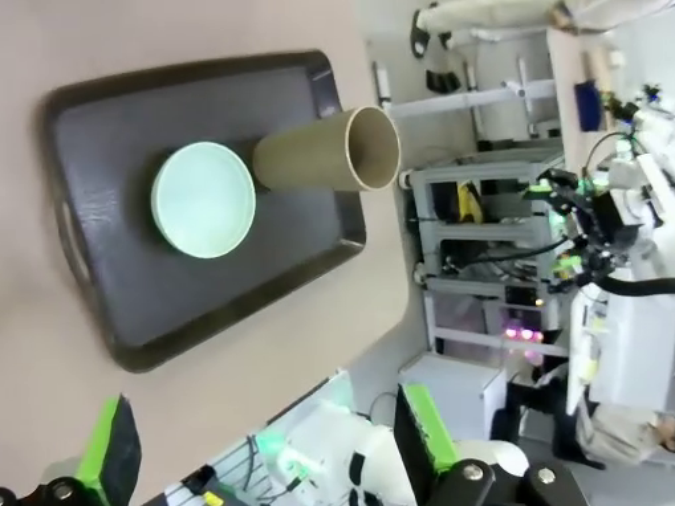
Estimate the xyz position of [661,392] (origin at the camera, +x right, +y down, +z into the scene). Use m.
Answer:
(1.446, 0.607, 1.740)

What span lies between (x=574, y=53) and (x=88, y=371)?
2149 mm

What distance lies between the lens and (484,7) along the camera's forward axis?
6.857 ft

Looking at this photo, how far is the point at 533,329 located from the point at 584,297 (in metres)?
0.875

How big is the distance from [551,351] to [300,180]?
6.768 feet

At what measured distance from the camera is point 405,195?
7.686 feet

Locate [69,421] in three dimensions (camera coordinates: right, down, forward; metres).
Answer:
(-0.264, 0.169, 0.407)

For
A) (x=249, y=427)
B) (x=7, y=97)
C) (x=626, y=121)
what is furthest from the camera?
(x=626, y=121)

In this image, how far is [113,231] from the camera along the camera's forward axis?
43.5cm

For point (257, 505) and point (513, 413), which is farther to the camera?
point (513, 413)

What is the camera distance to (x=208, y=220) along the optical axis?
1.518 ft

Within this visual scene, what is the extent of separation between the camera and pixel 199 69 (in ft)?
1.567

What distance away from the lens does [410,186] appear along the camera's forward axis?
234.5 cm

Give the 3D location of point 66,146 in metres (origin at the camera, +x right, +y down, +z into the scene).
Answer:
(-0.252, -0.102, 0.394)

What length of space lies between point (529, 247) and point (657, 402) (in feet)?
3.053

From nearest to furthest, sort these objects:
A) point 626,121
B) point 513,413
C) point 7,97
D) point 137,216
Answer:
point 7,97 < point 137,216 < point 626,121 < point 513,413

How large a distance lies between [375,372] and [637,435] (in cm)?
153.5

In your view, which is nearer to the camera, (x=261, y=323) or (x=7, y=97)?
(x=7, y=97)

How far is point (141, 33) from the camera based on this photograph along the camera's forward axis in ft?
1.459

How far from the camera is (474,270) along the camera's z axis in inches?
90.34

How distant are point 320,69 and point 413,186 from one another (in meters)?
1.745

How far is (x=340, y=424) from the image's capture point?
797 mm

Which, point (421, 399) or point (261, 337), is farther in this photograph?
point (261, 337)
